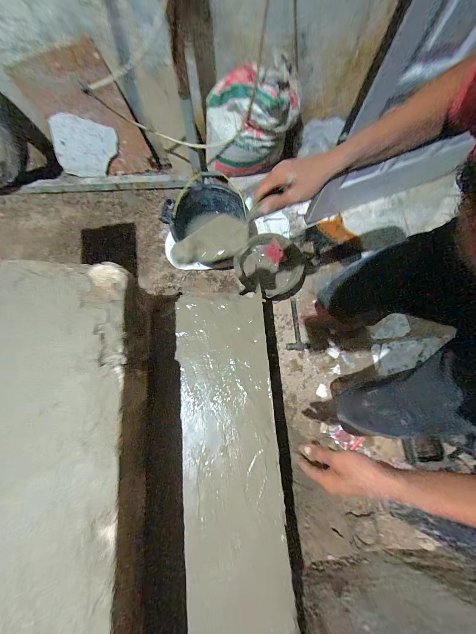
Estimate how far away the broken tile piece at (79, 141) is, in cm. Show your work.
Edges: (52, 144), (119, 144)
True size ≈ 29.5 cm
Size in the image = 119 - 52 = 67 px
Focal length ≈ 240 px
Depth = focal length · true size / size in the image = 240 · 29.5 / 67 = 105.7 cm
